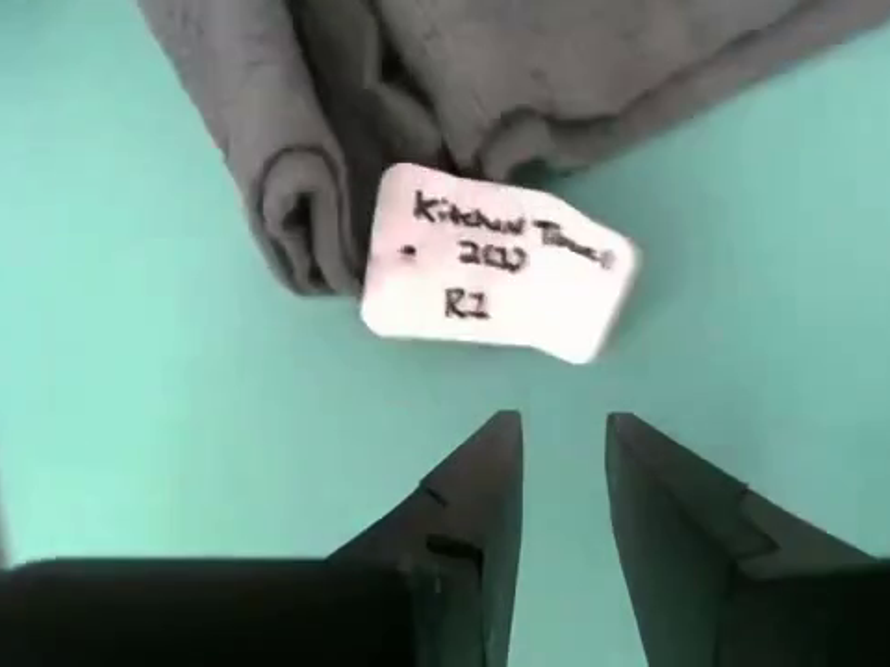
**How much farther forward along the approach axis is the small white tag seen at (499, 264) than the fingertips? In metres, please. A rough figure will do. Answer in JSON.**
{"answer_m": 0.03}

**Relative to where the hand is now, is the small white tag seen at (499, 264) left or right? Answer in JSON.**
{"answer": "left"}

